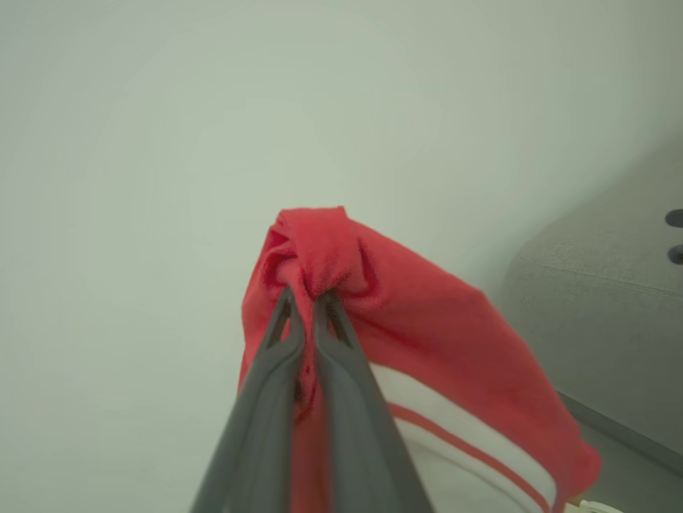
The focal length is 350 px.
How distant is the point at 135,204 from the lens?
1.422ft

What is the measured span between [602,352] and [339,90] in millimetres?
522

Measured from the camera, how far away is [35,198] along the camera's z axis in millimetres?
381

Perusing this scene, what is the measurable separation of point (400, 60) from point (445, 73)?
9.4 cm

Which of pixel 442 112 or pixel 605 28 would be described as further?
pixel 605 28

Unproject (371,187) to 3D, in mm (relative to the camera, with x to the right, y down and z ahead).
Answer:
(49, -117, 586)

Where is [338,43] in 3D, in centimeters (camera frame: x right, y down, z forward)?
(-0.5, -31.7, 50.4)

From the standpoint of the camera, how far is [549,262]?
543 millimetres

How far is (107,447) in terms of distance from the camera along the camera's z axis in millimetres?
479

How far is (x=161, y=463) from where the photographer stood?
521 mm

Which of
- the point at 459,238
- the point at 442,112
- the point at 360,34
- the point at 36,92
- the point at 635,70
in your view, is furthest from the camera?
the point at 635,70

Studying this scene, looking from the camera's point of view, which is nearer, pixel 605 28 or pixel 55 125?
pixel 55 125

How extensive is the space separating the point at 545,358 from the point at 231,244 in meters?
0.52

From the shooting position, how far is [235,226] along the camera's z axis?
1.639ft

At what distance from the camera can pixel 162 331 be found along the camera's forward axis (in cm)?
48.4

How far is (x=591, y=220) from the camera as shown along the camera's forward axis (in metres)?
0.57

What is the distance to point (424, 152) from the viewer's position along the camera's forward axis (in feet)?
2.03

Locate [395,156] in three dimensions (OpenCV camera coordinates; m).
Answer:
(0.092, -0.171, 0.595)

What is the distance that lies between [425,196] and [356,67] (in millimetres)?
251

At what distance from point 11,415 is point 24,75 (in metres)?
0.43

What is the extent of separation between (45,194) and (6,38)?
17.6cm

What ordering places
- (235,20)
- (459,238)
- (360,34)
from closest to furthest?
(235,20), (360,34), (459,238)

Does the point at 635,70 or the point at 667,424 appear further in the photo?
the point at 635,70
